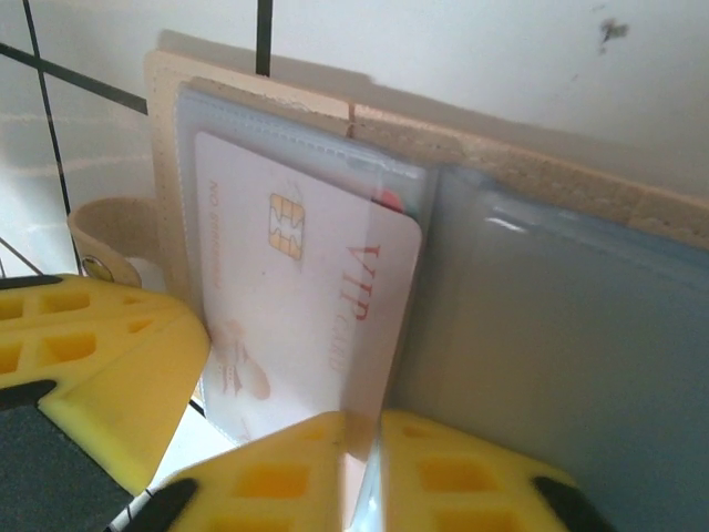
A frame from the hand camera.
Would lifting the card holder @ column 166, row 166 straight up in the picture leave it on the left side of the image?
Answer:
Yes
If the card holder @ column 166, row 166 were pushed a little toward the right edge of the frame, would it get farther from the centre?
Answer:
No
